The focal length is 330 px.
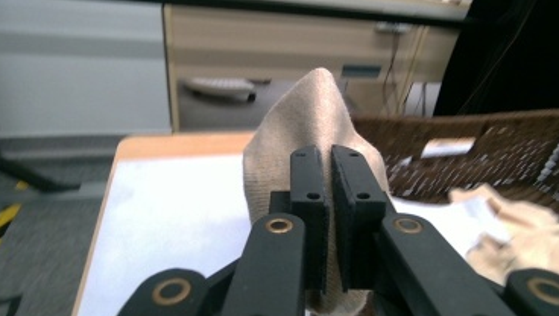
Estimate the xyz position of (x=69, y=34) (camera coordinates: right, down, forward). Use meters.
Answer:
(-0.776, -0.457, 1.231)

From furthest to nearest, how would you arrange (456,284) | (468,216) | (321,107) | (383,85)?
(383,85) > (468,216) > (321,107) > (456,284)

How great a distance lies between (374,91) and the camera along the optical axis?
1966mm

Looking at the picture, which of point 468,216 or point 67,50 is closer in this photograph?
point 468,216

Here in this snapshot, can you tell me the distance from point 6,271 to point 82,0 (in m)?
0.911

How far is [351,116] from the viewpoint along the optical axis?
1.087ft

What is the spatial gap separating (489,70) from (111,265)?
164.5 centimetres

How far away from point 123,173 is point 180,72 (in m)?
1.130

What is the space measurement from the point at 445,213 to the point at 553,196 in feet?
0.645

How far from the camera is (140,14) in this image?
1.249 meters

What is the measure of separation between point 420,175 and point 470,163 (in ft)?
0.245

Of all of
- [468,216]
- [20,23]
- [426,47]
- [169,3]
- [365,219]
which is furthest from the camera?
[426,47]

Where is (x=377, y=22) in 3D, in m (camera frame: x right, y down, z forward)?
(0.362, -0.502, 1.198)

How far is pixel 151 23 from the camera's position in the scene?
4.183ft

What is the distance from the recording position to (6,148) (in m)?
1.395

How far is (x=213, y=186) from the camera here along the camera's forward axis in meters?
0.404

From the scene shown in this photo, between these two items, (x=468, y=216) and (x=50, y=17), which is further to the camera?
(x=50, y=17)

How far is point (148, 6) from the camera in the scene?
1239 millimetres

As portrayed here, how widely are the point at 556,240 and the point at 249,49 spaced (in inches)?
51.92

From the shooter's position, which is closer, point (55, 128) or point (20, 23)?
point (20, 23)

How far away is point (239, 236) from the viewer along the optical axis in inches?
13.40

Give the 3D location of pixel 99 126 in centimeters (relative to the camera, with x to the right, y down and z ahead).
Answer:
(-78.4, -13.6, 145.7)

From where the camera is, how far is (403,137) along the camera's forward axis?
14.19 inches
